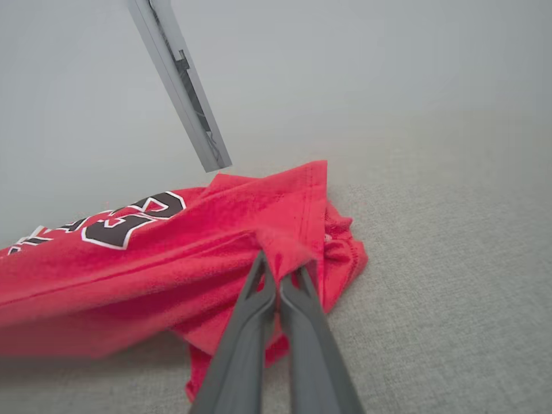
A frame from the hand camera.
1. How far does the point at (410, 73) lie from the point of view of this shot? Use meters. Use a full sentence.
The camera is separated from the point at (410, 73) by 0.608 m.
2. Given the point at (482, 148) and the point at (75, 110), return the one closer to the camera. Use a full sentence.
In the depth comparison of the point at (482, 148) and the point at (75, 110), the closer one is the point at (482, 148).
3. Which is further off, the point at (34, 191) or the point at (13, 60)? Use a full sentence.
Between the point at (34, 191) and the point at (13, 60), the more distant from the lens is the point at (34, 191).
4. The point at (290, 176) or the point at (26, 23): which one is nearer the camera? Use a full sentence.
Looking at the point at (290, 176) and the point at (26, 23), the camera sits closer to the point at (290, 176).
